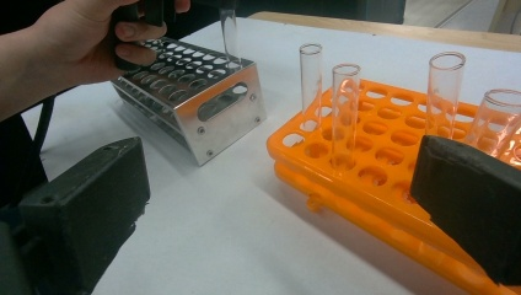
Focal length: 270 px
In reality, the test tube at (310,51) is 1.4 cm wide.
